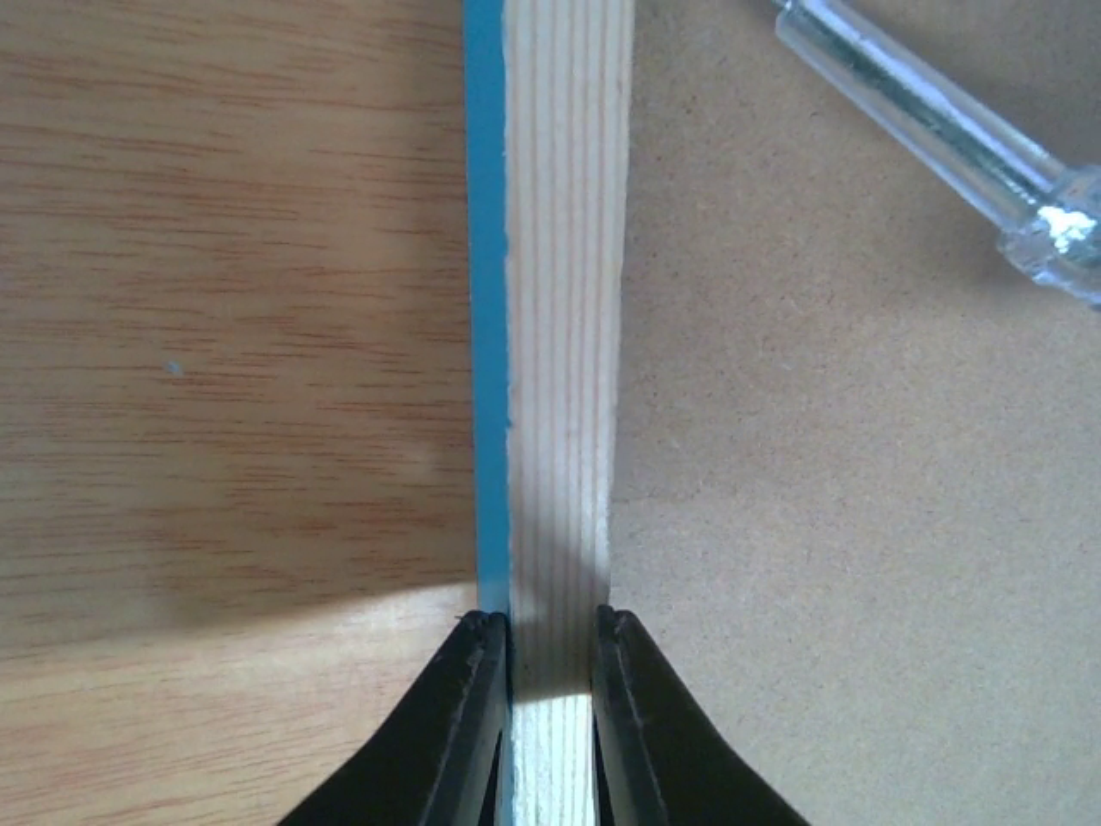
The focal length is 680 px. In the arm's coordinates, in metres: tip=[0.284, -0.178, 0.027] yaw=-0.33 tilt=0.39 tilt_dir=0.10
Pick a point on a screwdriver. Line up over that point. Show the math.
Screwdriver: pixel (1022, 197)
Where the gripper would land: (549, 646)
Error right in the picture: about 0.049 m
Error up in the picture: about 0.062 m
Picture right, in the arm's axes = (cos(yaw), sin(yaw)) = (cos(-0.33), sin(-0.33)) = (0.946, -0.324)
Picture up, in the arm's axes = (-sin(yaw), cos(yaw)) = (0.324, 0.946)
Move = error right * picture right + error up * picture up = 0.049 * (0.946, -0.324) + 0.062 * (0.324, 0.946) = (0.066, 0.043) m
Goal = tip + move = (0.284, -0.178) + (0.066, 0.043) = (0.350, -0.135) m
Length of the move = sqrt(0.066^2 + 0.043^2) = 0.079 m
Lined up before moving (within 0.02 m)? 0.079 >= 0.02, so no
